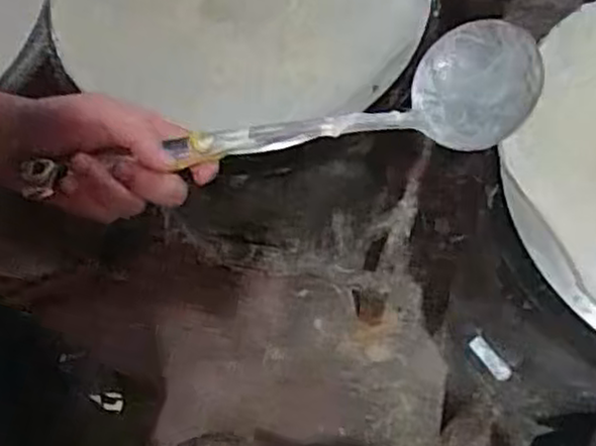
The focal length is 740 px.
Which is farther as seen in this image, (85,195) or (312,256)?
(312,256)

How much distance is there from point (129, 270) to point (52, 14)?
808mm

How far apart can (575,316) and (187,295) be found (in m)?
1.00

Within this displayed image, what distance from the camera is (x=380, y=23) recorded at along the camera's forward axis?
28.99 inches

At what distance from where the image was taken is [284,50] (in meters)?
0.72

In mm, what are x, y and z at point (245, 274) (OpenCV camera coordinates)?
(-104, 104, 1499)

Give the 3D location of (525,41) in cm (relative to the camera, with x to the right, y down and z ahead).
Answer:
(16.2, -12.9, 51.8)

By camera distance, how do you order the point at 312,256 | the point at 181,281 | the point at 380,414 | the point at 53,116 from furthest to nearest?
the point at 181,281
the point at 380,414
the point at 312,256
the point at 53,116

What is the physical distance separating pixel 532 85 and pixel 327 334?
3.252 ft

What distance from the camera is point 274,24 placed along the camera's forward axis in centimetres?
73.1

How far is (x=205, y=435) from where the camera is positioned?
1383 millimetres

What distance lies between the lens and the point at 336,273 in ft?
3.84

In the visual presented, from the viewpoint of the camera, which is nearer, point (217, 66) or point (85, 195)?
point (85, 195)

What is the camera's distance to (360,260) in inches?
48.34

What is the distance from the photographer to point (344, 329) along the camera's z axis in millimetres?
1447

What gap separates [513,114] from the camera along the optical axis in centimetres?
53.1

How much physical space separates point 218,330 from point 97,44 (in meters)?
0.81

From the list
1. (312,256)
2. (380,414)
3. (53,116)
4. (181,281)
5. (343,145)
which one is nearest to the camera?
(53,116)

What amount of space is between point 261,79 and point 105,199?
1.037 ft

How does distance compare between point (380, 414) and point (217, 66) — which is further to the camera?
point (380, 414)

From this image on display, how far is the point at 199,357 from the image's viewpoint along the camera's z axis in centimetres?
145.8

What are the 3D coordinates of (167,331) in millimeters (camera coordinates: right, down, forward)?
(-258, 214, 1482)

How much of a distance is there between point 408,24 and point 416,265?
2.555ft
